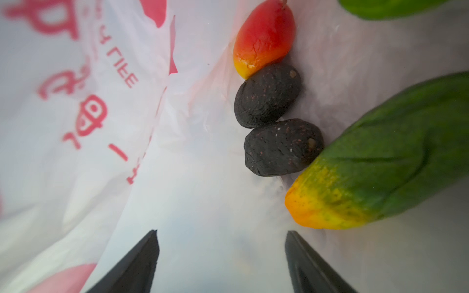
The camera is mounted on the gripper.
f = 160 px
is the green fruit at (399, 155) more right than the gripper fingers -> yes
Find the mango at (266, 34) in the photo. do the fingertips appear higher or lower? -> lower
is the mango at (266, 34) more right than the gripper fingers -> yes
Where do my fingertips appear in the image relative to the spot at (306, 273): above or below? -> above
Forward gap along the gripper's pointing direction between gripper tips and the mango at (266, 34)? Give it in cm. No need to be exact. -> 11
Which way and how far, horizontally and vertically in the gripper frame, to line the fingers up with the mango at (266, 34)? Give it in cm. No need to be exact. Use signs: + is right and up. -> 4, 11
